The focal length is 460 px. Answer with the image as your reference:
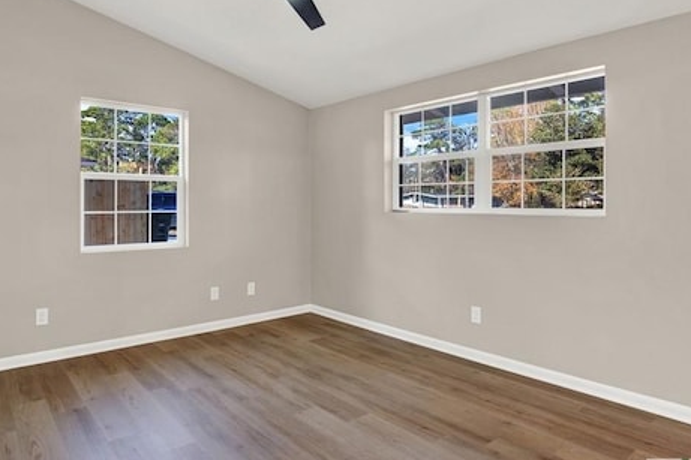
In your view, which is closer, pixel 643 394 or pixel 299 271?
pixel 643 394

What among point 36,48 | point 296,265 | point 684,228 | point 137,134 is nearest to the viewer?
point 684,228

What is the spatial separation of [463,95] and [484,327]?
1.92 meters

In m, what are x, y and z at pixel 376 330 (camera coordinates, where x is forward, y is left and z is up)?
(4.66, -0.30, -0.99)

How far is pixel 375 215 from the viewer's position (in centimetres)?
465

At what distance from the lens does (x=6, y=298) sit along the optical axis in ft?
11.3

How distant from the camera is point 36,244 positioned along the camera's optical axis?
140 inches

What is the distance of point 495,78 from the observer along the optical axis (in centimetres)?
362

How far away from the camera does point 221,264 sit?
4.68 meters

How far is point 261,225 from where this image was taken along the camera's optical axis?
4.99 meters

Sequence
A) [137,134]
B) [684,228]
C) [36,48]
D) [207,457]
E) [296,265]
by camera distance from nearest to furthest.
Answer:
[207,457]
[684,228]
[36,48]
[137,134]
[296,265]

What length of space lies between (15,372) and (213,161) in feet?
7.95

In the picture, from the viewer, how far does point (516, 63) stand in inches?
137

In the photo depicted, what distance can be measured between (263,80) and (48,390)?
335 centimetres

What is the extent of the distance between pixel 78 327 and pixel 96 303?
0.23m

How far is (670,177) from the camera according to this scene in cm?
284

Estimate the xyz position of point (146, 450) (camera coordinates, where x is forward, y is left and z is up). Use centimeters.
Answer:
(239, 104, -114)

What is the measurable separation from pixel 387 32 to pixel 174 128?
2.28 meters

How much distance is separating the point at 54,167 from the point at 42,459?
90.9 inches

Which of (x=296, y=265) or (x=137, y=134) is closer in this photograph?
(x=137, y=134)

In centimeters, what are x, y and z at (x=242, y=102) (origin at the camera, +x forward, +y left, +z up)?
(475, 111, 136)

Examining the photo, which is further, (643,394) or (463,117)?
(463,117)

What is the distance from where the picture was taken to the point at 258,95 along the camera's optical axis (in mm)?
4886
